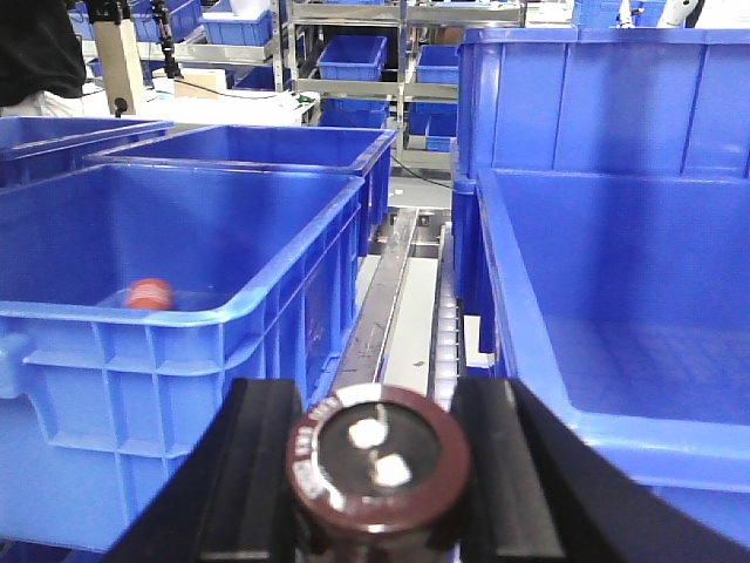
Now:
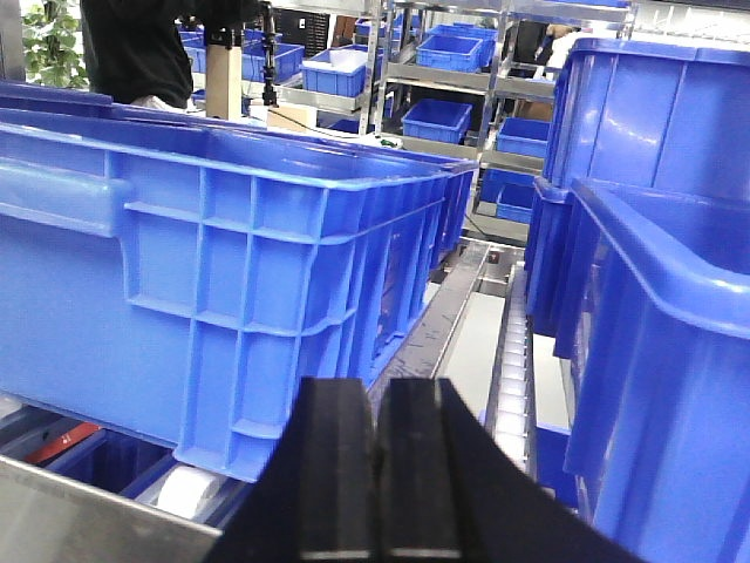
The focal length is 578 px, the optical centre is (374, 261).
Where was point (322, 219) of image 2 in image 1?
[223, 346]
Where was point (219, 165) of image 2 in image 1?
[110, 318]
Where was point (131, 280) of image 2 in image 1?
[48, 425]
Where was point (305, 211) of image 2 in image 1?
[204, 341]
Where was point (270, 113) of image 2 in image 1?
[176, 83]
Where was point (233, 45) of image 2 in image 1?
[122, 18]
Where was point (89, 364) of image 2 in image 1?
[26, 495]
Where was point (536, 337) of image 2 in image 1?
[466, 318]
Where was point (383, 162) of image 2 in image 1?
[294, 173]
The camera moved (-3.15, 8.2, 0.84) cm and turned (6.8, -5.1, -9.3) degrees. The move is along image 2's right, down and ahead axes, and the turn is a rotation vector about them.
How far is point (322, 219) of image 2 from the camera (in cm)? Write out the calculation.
In image 1: (223, 346)
Lens distortion: small
Without the rotation = (223, 346) rotated by (-6.8, 5.1, 9.3) degrees = (257, 393)
Parallax in y = 393 - 219 = 174 px
Pixels from centre = 393 - 261 = 132 px
Depth = (focal length * move down - pixels from centre * move ahead) / parallax = (578 * 8.2 - 132 * 0.84) / 174 = (4739.6 - 110.88) / 174 = 4628.72 / 174 = 26.6 cm
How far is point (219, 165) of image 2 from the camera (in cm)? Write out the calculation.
In image 1: (110, 318)
Lens distortion: small
Without the rotation = (110, 318) rotated by (-6.8, 5.1, 9.3) degrees = (156, 346)
Parallax in y = 346 - 165 = 181 px
Pixels from centre = 346 - 261 = 85 px
Depth = (focal length * move down - pixels from centre * move ahead) / parallax = (578 * 8.2 - 85 * 0.84) / 181 = (4739.6 - 71.4) / 181 = 4668.2 / 181 = 25.8 cm
